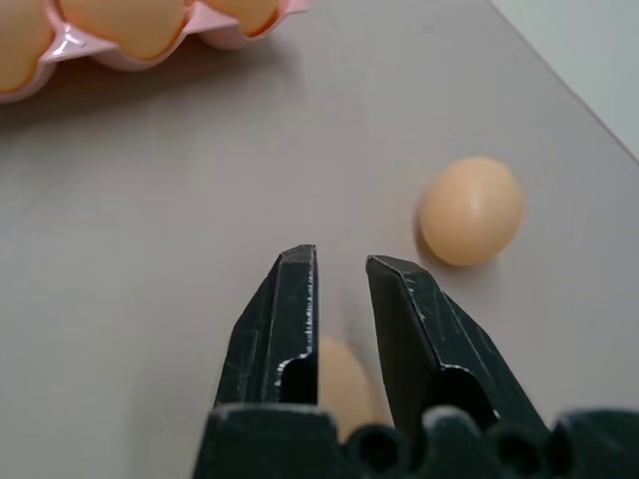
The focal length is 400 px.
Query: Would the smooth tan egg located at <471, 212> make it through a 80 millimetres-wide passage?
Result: Yes
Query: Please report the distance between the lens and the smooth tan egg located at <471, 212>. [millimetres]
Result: 146
